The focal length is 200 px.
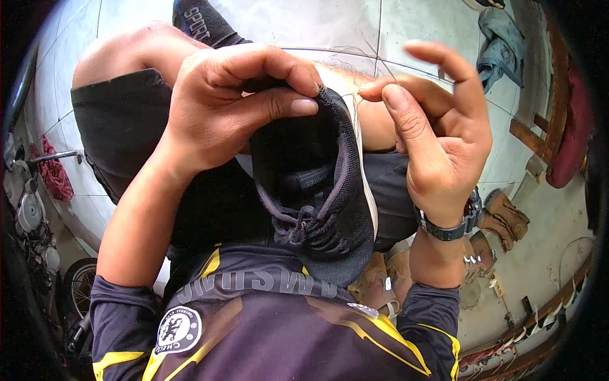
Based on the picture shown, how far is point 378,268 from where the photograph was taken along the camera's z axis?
51.8 cm

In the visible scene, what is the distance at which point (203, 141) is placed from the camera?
11.6 cm

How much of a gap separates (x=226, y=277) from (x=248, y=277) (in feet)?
0.089

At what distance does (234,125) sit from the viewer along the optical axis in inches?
4.52

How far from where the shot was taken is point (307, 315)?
16.1 centimetres

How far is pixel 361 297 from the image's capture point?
0.525m

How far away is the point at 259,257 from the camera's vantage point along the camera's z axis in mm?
250

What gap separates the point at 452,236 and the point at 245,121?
20.3 cm

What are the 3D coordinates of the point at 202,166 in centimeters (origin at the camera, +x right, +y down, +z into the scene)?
(-7.5, -1.4, 13.1)

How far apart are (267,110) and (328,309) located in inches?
7.49

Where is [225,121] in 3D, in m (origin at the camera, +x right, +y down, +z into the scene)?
(-0.049, -0.040, 0.112)

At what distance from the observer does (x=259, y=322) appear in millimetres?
144

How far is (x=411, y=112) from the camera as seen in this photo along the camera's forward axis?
10.7cm

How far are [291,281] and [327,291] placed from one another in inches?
1.97

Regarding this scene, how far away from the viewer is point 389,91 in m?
0.110

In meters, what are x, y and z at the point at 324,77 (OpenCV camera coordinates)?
(0.026, -0.129, 0.209)
